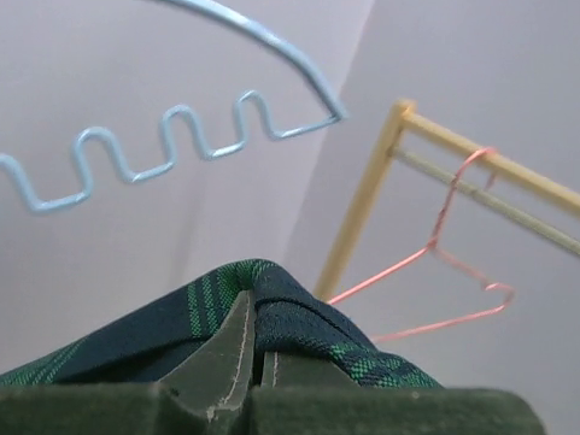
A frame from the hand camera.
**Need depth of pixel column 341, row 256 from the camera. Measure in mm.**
Roughly 537 mm from the viewpoint.

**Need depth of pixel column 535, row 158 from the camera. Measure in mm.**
Roughly 640 mm from the viewpoint.

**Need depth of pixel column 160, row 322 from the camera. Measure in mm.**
Roughly 148 mm from the viewpoint.

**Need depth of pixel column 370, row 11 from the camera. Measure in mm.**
Roughly 788 mm from the viewpoint.

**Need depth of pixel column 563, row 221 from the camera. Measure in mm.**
Roughly 433 mm from the viewpoint.

